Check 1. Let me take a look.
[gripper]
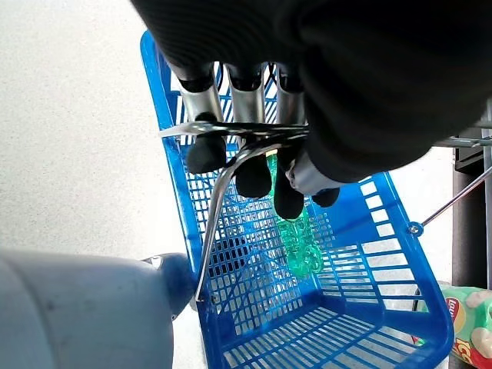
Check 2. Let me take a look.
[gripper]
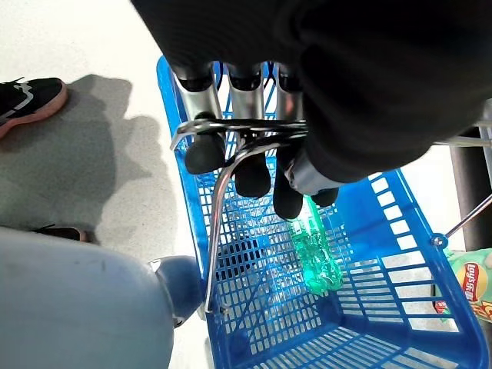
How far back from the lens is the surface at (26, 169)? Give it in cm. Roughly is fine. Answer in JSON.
{"estimate_cm": 53}
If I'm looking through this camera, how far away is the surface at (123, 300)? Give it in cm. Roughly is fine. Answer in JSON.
{"estimate_cm": 13}
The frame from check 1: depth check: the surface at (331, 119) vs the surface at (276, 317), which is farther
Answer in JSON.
{"estimate": "surface at (276, 317)"}
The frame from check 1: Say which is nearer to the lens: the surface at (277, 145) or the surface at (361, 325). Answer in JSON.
{"estimate": "surface at (277, 145)"}
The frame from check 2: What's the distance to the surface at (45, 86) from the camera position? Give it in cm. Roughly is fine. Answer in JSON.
{"estimate_cm": 58}
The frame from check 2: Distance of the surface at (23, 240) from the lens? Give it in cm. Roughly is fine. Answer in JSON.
{"estimate_cm": 11}
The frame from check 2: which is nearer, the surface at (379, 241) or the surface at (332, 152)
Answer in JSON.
{"estimate": "surface at (332, 152)"}
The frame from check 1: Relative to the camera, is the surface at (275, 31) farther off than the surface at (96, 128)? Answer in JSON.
{"estimate": false}
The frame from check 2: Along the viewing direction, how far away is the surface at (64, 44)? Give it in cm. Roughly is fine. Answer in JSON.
{"estimate_cm": 62}
